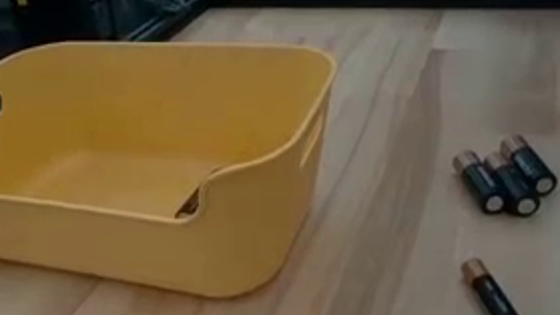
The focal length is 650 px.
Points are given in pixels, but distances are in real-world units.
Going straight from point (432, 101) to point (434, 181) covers 114 mm.
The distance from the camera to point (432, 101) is 494 mm.
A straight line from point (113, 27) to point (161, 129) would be 2251 mm long.
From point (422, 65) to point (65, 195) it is 312 mm.
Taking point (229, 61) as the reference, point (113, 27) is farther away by 2151 mm.
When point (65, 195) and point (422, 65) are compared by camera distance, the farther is point (422, 65).
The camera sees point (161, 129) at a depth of 407 mm.
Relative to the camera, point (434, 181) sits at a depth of 395 mm.
